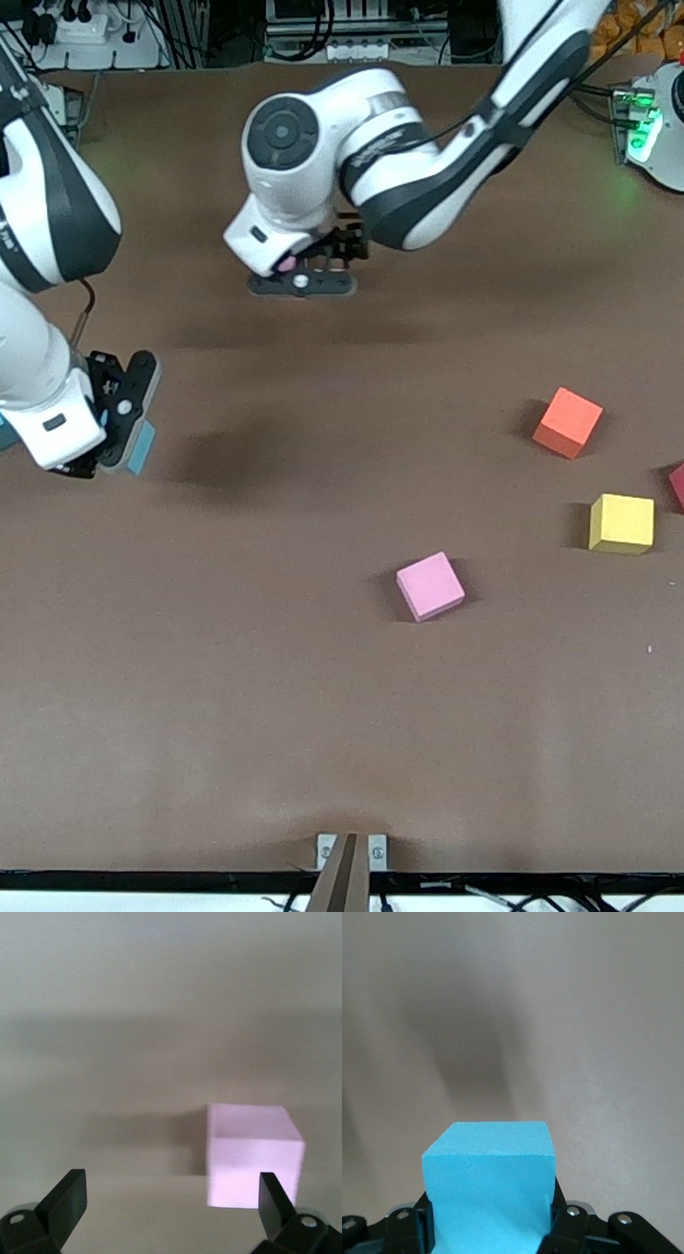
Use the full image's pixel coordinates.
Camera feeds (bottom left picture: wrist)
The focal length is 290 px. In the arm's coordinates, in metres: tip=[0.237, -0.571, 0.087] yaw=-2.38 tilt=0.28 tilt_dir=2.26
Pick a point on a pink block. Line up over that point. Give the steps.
Pink block: at (253, 1152)
Spot straight below the gripper: (181, 1107)
Offset right in the picture ≈ 0.052 m
Offset up in the picture ≈ -0.006 m
Picture right, in the arm's axes = (cos(yaw), sin(yaw)) = (cos(-2.38), sin(-2.38)) = (-0.724, -0.690)
Picture up, in the arm's axes = (-sin(yaw), cos(yaw)) = (0.690, -0.724)
Move = offset right × picture right + offset up × picture up = 0.052 × (-0.724, -0.690) + (-0.006) × (0.690, -0.724) = (-0.042, -0.032) m
New position = tip + move = (0.237, -0.571) + (-0.042, -0.032) = (0.195, -0.603) m
Length of the move = √((-0.042)² + (-0.032)²) = 0.053 m
Lined up before moving (within 0.02 m)? 0.053 ≥ 0.02, so no
